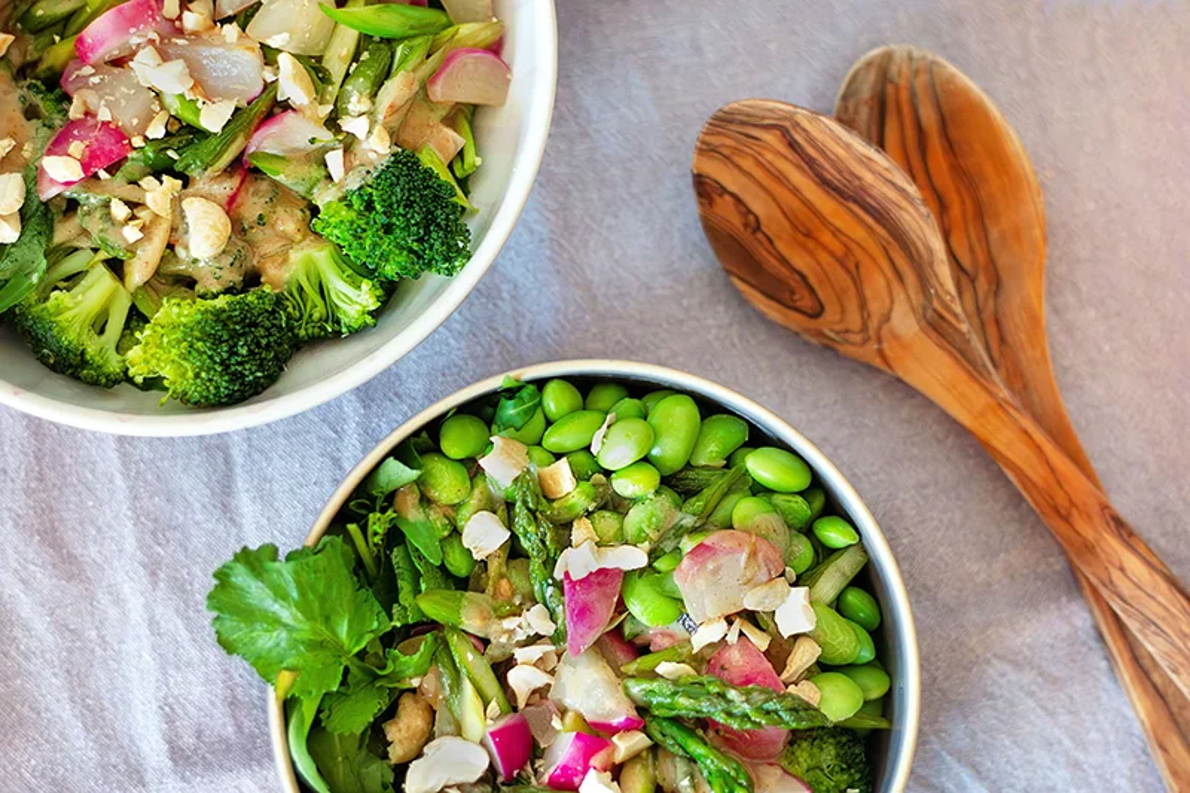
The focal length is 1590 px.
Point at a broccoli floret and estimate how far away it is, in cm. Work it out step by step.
Location: (216, 347)
Endpoints: (128, 365), (292, 332)
Apparent size = sqrt((292 - 128)^2 + (365 - 332)^2) = 167 px
Actual size: about 4.3 cm
Distance = focal length * actual size / apparent size = 1590 * 4.3 / 167 = 40.9 cm
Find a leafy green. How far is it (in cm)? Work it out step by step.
Location: (295, 613)
Endpoints: (211, 591), (383, 633)
Apparent size = sqrt((383 - 211)^2 + (633 - 591)^2) = 177 px
Actual size: about 4.5 cm
Distance = focal length * actual size / apparent size = 1590 * 4.5 / 177 = 40.4 cm
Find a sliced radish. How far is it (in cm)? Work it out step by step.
Location: (725, 572)
Endpoints: (683, 598), (772, 545)
Apparent size = sqrt((772 - 683)^2 + (598 - 545)^2) = 104 px
Actual size: about 2.8 cm
Distance = focal length * actual size / apparent size = 1590 * 2.8 / 104 = 42.8 cm
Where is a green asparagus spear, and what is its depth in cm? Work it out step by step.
Location: (723, 702)
Endpoints: (624, 688), (829, 719)
Apparent size = sqrt((829 - 624)^2 + (719 - 688)^2) = 207 px
Actual size: about 5.4 cm
Distance = focal length * actual size / apparent size = 1590 * 5.4 / 207 = 41.5 cm
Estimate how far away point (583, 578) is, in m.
0.42
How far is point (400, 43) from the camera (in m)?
0.42
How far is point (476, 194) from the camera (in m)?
0.44
